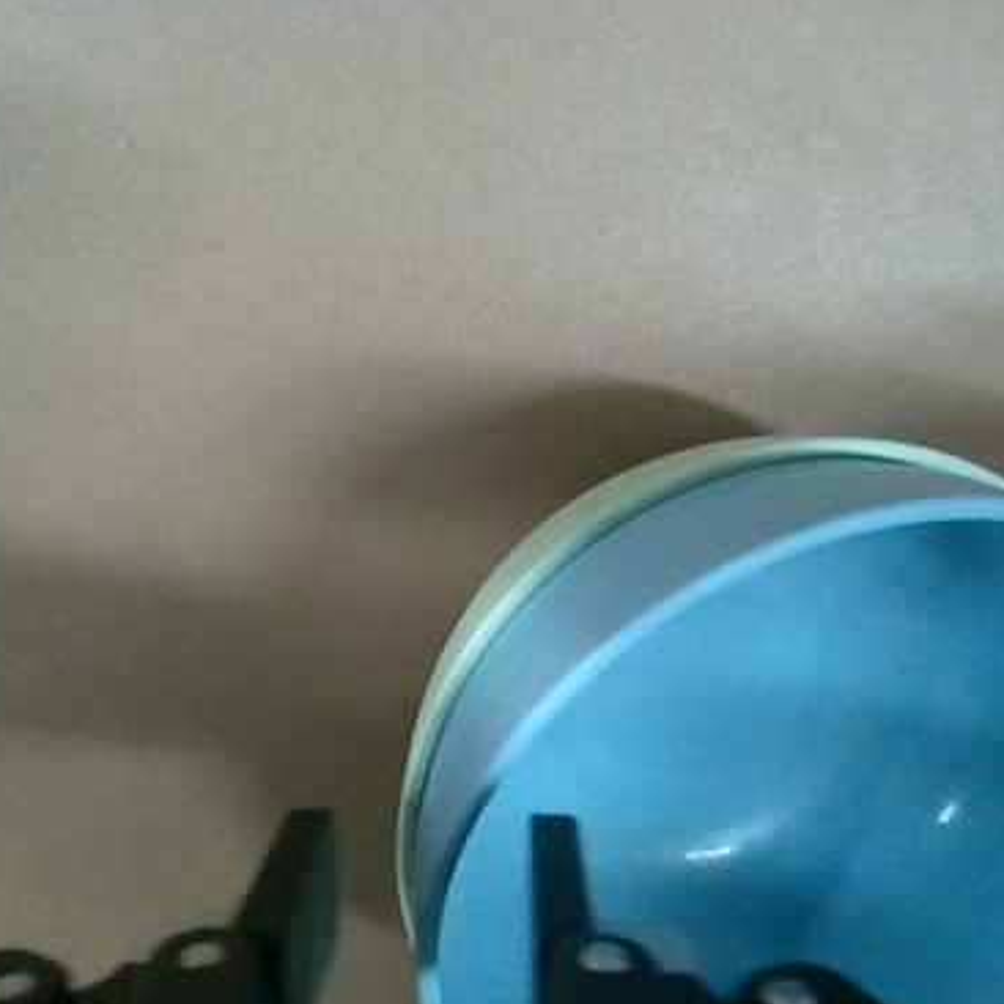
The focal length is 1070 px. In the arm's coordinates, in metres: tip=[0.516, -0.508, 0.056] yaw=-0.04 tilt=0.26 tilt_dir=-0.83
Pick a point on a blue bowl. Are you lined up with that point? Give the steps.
Blue bowl: at (873, 747)
Going straight down, the gripper lands at: (430, 913)
Error right in the picture ≈ 0.096 m
Error up in the picture ≈ -0.003 m
Picture right, in the arm's axes = (cos(yaw), sin(yaw)) = (cos(-0.04), sin(-0.04)) = (0.999, -0.040)
Picture up, in the arm's axes = (-sin(yaw), cos(yaw)) = (0.040, 0.999)
Move = error right × picture right + error up × picture up = 0.096 × (0.999, -0.040) + (-0.003) × (0.040, 0.999) = (0.096, -0.007) m
Target = tip + move = (0.516, -0.508) + (0.096, -0.007) = (0.612, -0.515) m
Distance to move = √(0.096² + (-0.007)²) = 0.096 m
Lined up (within 0.02 m)? 0.096 ≥ 0.02, so no
